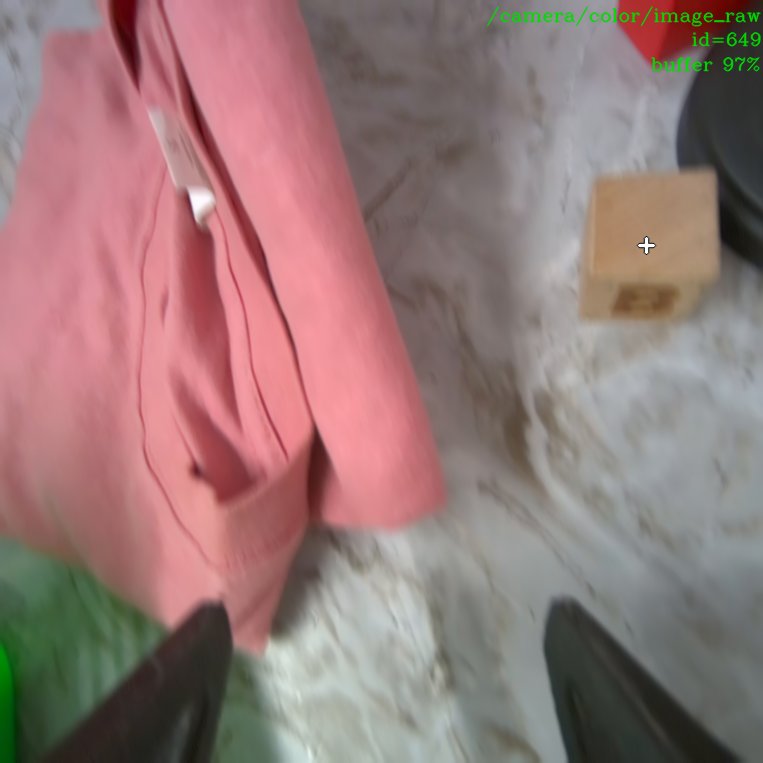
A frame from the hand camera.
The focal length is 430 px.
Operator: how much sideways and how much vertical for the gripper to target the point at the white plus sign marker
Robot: right: 2.6 inches, up: 2.6 inches
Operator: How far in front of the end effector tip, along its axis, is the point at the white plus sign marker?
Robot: 2.1 inches
